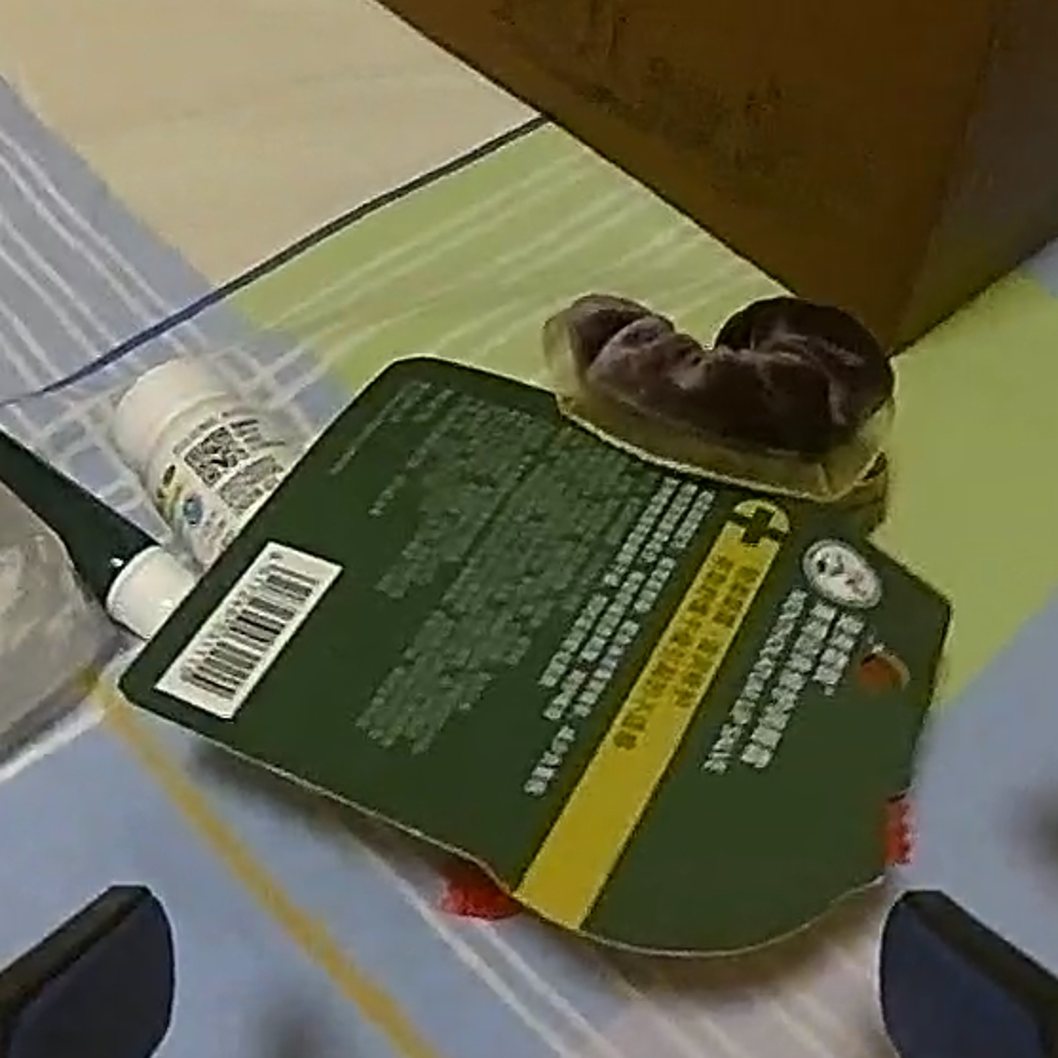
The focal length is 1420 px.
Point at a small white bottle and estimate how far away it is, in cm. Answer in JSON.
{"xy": [206, 458], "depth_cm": 24.1}
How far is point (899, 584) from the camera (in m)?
0.229
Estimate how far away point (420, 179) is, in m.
0.327
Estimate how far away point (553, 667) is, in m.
0.205
